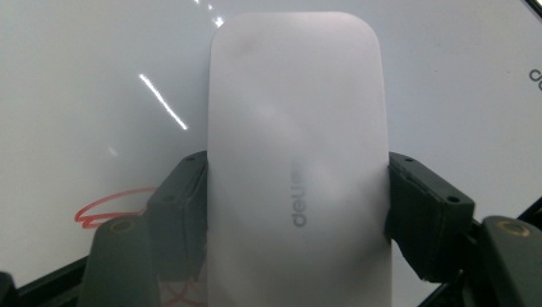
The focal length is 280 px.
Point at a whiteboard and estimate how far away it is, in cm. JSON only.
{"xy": [96, 140], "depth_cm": 12.3}
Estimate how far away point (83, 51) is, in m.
0.13
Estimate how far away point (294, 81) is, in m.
0.09
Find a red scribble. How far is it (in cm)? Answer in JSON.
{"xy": [88, 220], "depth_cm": 12.2}
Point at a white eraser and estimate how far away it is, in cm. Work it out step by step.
Location: (299, 251)
Edges: (209, 159), (387, 159)
Span in the image = 387 − 209 = 178 px
Physical span ≈ 5.8 cm
Distance = focal length × physical span ÷ span in the image = 280 × 5.8 ÷ 178 = 9.1 cm
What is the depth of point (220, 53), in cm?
9.6
